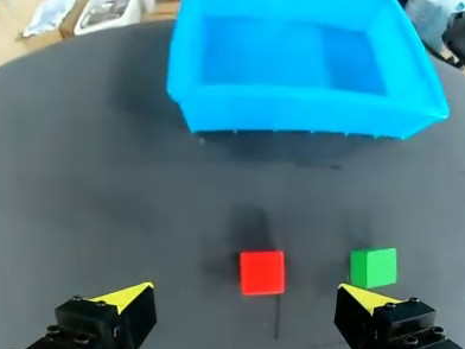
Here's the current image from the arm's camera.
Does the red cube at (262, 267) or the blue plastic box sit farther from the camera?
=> The blue plastic box.
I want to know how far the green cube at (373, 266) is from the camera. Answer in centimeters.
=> 17 cm.
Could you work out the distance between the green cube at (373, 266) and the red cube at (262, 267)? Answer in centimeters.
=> 9 cm.
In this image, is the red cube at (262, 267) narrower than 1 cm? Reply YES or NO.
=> NO.
